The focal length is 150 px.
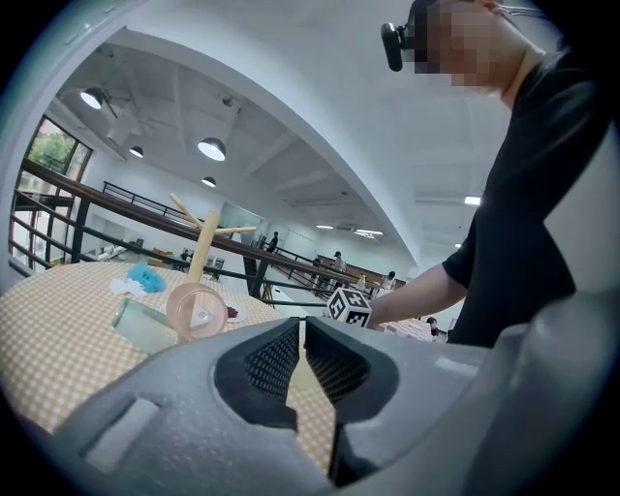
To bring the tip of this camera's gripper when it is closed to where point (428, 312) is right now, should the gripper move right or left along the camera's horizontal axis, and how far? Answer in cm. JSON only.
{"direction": "right", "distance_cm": 26.2}

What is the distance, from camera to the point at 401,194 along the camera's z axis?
107.59 inches

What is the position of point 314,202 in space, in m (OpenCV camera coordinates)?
(0.341, -1.670, 5.676)

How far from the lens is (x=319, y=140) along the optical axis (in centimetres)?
125.4

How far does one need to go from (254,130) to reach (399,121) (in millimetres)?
3243

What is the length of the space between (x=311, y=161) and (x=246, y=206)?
3.432 m

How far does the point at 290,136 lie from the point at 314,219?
153.87 inches

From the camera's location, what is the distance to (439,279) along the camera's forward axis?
0.258 meters

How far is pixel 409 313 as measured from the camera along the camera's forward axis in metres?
0.278

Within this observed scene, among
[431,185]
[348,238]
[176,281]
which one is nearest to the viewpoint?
[176,281]

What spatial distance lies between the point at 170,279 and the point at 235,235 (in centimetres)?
566.6

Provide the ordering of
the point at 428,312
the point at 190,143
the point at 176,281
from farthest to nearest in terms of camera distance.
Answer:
the point at 190,143
the point at 176,281
the point at 428,312

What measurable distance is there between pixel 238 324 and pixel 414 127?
129.25 inches

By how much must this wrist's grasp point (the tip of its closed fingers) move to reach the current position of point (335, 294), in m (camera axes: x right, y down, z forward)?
(0.060, 0.061, 0.211)

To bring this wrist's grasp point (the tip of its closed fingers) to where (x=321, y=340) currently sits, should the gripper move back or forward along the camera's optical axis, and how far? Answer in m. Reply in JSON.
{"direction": "back", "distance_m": 0.023}

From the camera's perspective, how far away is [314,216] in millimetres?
6542

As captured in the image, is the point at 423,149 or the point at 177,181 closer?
the point at 423,149

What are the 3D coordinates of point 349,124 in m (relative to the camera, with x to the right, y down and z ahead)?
(0.525, -1.458, 1.437)

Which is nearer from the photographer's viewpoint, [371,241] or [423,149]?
[423,149]

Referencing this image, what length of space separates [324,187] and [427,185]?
9.778ft

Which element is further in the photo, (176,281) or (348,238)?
(348,238)

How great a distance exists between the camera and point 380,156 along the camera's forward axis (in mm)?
1970

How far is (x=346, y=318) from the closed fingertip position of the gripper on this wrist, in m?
0.191

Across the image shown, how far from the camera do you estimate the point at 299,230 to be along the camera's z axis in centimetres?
654.4

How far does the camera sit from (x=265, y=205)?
20.243ft

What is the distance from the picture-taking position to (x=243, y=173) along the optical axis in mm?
5126

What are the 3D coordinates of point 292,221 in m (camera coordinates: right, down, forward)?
(-0.619, -1.069, 6.546)
